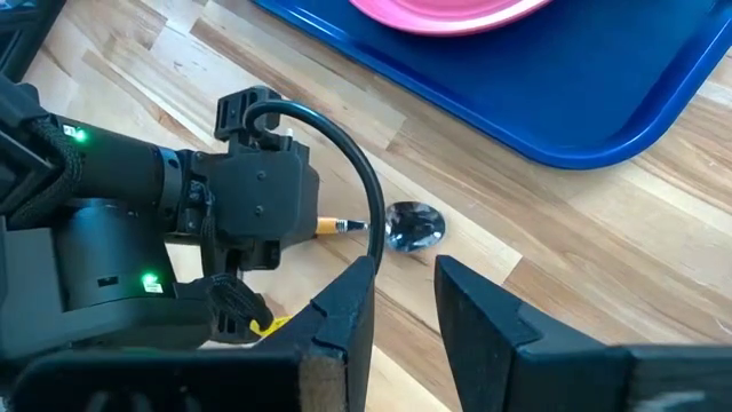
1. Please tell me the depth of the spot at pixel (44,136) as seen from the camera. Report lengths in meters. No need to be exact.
The distance between the lens and the spot at pixel (44,136) is 0.14 meters.
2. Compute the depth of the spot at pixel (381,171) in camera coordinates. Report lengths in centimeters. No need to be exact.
In this image, the depth of the spot at pixel (381,171) is roughly 33 centimeters.
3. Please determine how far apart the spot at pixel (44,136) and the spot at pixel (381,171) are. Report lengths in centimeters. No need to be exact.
The spot at pixel (381,171) lies at a distance from the spot at pixel (44,136) of about 23 centimeters.
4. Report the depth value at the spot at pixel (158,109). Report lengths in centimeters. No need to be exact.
From the lens, the spot at pixel (158,109) is about 42 centimeters away.
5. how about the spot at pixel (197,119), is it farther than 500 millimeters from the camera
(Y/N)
N
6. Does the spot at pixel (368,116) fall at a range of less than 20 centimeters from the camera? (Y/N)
N
